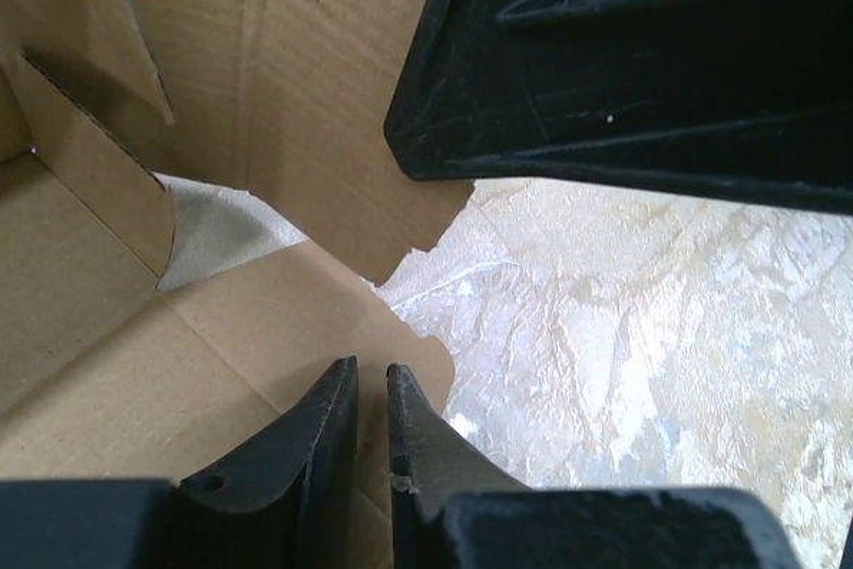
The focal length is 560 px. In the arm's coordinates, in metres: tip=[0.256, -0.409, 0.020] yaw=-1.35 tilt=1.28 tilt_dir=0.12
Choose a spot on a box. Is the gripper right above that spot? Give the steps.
Box: pixel (227, 60)
Spot straight below the gripper: (365, 382)
Offset right in the image ≈ -0.046 m
Offset up in the image ≈ 0.047 m
Image right, in the arm's axes = (cos(yaw), sin(yaw)) = (cos(-1.35), sin(-1.35)) = (0.219, -0.976)
Image up, in the arm's axes = (-sin(yaw), cos(yaw)) = (0.976, 0.219)
Move = offset right * image right + offset up * image up = -0.046 * (0.219, -0.976) + 0.047 * (0.976, 0.219) = (0.036, 0.055) m
Target = tip + move = (0.256, -0.409) + (0.036, 0.055) = (0.292, -0.354) m
Distance to move = sqrt(0.036^2 + 0.055^2) = 0.066 m
Lined up (within 0.02 m)? 0.066 >= 0.02, so no
